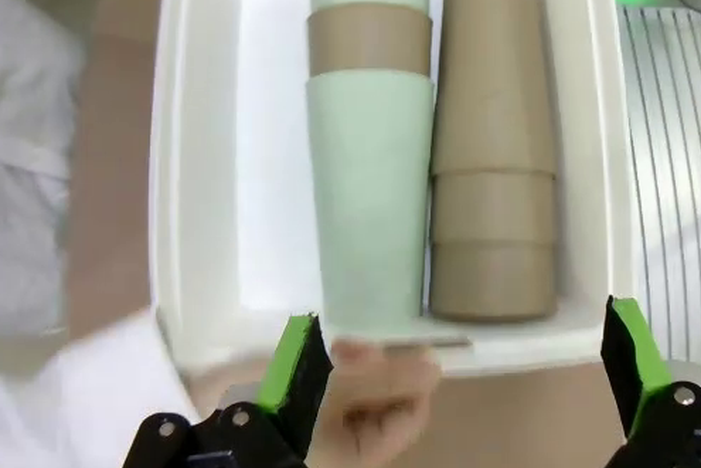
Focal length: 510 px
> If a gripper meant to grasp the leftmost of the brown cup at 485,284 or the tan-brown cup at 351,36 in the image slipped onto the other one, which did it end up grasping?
the brown cup
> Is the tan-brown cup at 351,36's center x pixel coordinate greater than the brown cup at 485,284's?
no
